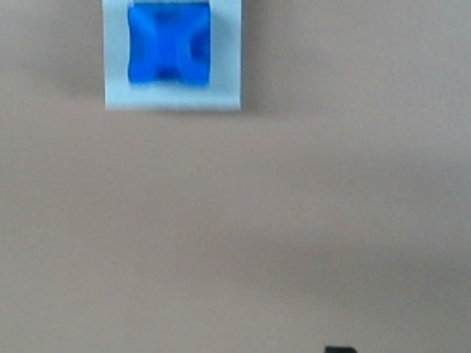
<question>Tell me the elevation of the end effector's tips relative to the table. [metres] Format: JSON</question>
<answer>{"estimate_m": 0.352}</answer>
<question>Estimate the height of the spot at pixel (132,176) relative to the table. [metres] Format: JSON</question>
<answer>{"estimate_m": 0.000}</answer>
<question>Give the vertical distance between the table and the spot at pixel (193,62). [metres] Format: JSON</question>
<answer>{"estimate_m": 0.087}</answer>
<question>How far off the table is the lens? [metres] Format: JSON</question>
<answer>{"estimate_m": 0.496}</answer>
